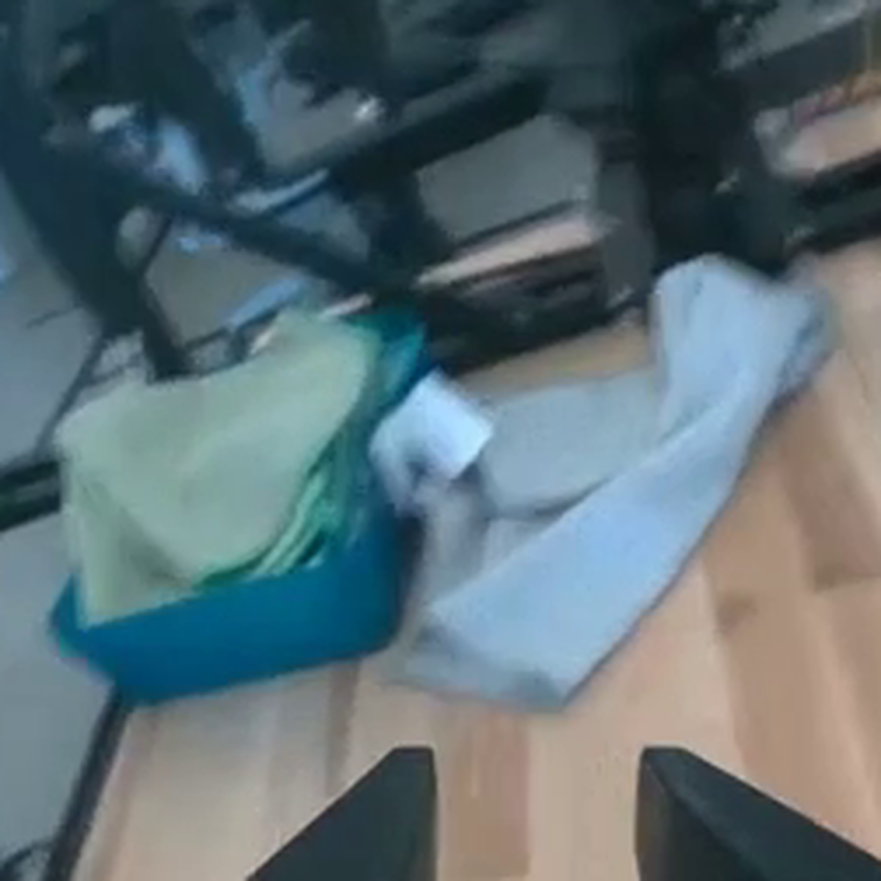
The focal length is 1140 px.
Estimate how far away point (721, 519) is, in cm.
54.8
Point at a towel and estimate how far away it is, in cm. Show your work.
Pixel: (568, 529)
Endpoints: (447, 691), (740, 265)
Size in the image = √((740 − 447)² + (691 − 265)²) = 517 px
True size ≈ 26.8 cm
Depth = focal length × true size / size in the image = 1140 × 26.8 / 517 = 59.1 cm
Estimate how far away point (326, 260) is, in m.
0.720
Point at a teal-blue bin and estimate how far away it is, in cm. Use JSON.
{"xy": [256, 627], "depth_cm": 57.1}
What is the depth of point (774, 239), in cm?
67.4
